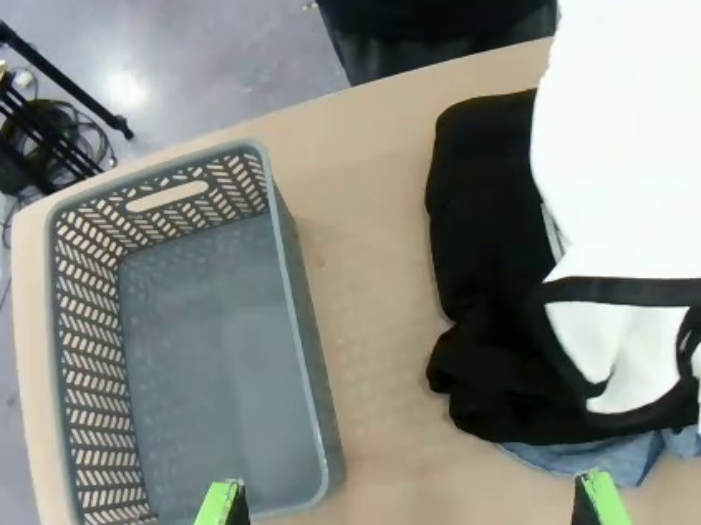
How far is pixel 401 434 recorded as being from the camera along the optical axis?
52.0cm

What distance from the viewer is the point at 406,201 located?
1.940 ft

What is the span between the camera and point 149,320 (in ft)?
1.947

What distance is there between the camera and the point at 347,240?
588mm

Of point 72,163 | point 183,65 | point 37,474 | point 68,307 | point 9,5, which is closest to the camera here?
point 68,307

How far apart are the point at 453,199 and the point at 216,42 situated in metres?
1.548

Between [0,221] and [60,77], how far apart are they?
64.9 centimetres

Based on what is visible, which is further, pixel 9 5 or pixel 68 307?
pixel 9 5

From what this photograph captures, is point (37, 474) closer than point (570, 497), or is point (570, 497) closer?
point (570, 497)

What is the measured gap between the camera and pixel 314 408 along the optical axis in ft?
1.359

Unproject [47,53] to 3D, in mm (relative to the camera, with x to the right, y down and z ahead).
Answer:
(-1155, -798, 1981)

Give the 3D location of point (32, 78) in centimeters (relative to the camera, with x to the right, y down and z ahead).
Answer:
(-118.1, -68.8, 193.5)

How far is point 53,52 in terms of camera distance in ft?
6.491

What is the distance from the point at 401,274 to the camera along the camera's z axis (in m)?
0.568

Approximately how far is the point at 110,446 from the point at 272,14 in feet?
5.355

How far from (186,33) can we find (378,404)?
1.709 meters

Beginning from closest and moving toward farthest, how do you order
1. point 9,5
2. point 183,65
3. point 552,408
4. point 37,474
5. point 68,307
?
point 552,408, point 68,307, point 37,474, point 183,65, point 9,5

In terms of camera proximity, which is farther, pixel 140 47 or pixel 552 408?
pixel 140 47

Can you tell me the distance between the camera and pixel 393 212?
59.0 centimetres

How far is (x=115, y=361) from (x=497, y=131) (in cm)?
43.3

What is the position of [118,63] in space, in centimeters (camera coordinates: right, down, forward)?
(-80.2, -68.6, 188.4)

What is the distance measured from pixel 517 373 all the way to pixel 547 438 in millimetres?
67

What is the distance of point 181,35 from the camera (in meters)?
1.868
